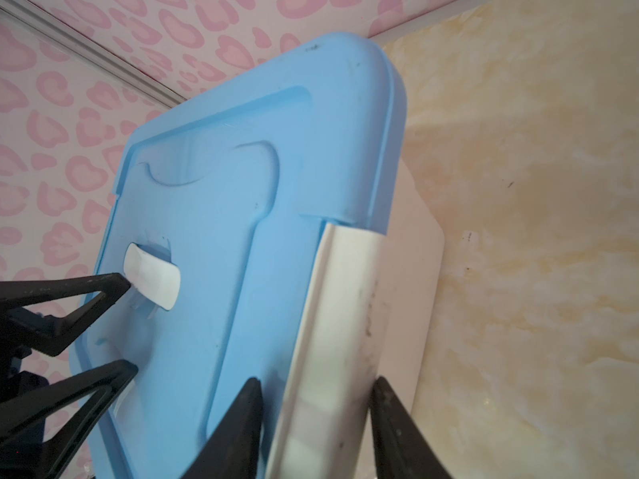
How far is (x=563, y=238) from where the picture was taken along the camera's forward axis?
0.189 metres

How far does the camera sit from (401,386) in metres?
0.195

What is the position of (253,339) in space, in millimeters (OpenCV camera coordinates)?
(-26, 36, 103)

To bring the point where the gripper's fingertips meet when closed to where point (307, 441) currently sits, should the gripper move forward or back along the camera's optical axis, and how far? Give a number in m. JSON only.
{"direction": "back", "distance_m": 0.018}

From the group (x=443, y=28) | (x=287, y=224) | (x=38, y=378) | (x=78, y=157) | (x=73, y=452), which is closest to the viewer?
(x=287, y=224)

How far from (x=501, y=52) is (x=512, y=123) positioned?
0.225ft

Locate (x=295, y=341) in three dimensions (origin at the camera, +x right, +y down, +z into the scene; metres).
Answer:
(-0.008, 0.031, 0.088)

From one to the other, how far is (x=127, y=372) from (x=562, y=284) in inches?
10.78

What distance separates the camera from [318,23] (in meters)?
0.372

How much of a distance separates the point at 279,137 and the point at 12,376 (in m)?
0.224

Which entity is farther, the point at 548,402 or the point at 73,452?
the point at 548,402

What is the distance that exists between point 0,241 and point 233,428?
73.1cm

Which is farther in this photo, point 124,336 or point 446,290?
point 446,290

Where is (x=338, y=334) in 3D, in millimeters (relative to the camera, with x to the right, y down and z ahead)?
(5, 26, 79)

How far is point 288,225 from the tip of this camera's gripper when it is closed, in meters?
0.057

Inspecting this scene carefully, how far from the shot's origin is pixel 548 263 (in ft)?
0.626

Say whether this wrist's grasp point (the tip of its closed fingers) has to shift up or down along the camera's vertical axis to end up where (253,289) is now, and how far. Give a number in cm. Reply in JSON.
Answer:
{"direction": "up", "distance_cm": 3.1}

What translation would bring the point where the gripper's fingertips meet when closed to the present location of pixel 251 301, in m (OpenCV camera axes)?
(-0.025, -0.027, 0.015)

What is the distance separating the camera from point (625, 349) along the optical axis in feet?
0.527

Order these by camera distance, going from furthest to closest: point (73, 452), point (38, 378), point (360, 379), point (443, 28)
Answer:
point (443, 28) → point (38, 378) → point (73, 452) → point (360, 379)

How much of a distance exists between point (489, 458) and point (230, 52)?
23.69 inches

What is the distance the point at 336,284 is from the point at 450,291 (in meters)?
0.181

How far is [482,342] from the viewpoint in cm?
20.5

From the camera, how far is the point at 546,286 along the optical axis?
0.619 feet

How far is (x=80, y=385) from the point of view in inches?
5.02

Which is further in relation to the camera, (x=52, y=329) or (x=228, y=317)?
(x=52, y=329)

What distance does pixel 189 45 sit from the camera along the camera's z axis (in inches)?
18.86
